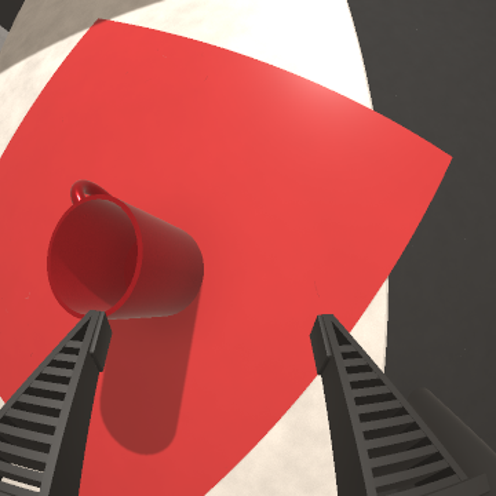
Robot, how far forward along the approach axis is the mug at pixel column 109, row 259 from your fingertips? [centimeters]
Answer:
12.1 cm
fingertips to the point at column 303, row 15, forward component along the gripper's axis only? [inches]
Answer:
10.7 in
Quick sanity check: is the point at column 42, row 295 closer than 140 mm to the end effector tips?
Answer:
No
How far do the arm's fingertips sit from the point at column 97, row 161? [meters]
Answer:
0.251 m
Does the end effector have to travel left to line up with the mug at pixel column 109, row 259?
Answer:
Yes
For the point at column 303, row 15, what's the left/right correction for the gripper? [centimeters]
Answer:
Right: 8.3 cm
